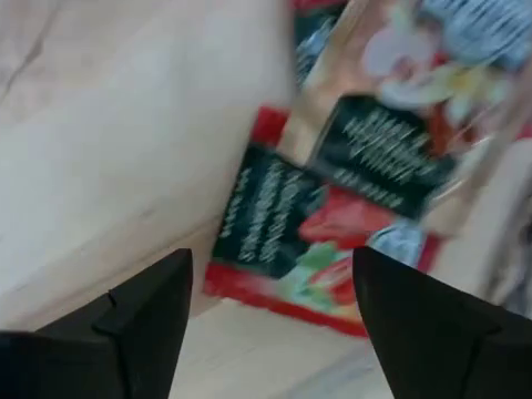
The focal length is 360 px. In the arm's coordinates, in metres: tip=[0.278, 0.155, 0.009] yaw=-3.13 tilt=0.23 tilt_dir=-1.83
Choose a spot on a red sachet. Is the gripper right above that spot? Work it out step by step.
Red sachet: pixel (313, 239)
Spot straight below the gripper: (269, 253)
Offset right in the picture ≈ 0.015 m
Offset up in the picture ≈ 0.005 m
Picture right, in the arm's axes = (cos(yaw), sin(yaw)) = (cos(-3.13), sin(-3.13)) = (-1.000, -0.012)
Picture up, in the arm's axes = (-sin(yaw), cos(yaw)) = (0.012, -1.000)
Move = offset right × picture right + offset up × picture up = 0.015 × (-1.000, -0.012) + 0.005 × (0.012, -1.000) = (-0.015, -0.005) m
New position = tip + move = (0.278, 0.155) + (-0.015, -0.005) = (0.263, 0.150) m
Distance to move = √((-0.015)² + (-0.005)²) = 0.016 m
Lined up (within 0.02 m)? 0.016 < 0.02, so yes
